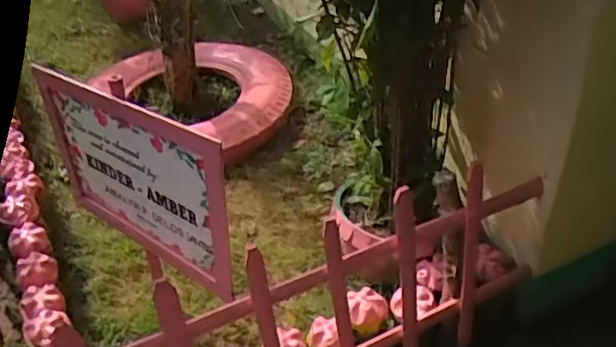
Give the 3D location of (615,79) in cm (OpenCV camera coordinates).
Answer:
(55.1, -16.7, 116.0)

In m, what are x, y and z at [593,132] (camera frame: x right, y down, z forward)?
(0.557, -0.079, 1.262)

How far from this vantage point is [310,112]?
209.3 centimetres

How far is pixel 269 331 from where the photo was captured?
3.489ft

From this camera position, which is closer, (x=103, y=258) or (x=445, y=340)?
(x=445, y=340)

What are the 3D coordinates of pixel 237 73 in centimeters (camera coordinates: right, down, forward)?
(-24.0, -34.1, 220.4)

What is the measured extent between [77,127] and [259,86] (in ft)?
2.957

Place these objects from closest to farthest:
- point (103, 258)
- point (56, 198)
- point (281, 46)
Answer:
point (103, 258) → point (56, 198) → point (281, 46)

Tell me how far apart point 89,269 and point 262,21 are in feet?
4.867

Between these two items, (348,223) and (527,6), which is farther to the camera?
(348,223)

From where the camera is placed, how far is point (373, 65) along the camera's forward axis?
1.194 m

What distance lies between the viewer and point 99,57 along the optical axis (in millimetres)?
2466

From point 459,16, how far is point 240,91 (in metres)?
1.129

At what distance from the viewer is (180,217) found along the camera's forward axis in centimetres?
114.1

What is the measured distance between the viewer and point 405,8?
1120 mm

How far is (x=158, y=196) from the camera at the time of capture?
1.158 meters

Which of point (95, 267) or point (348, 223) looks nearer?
point (348, 223)

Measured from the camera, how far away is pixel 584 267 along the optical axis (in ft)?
4.761

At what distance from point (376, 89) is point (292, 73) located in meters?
1.050

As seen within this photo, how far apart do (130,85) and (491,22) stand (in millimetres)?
1362

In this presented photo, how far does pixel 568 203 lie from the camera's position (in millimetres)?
1374

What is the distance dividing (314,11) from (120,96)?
36.0 centimetres

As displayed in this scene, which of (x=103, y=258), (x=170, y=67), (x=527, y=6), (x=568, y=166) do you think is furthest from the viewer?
(x=170, y=67)
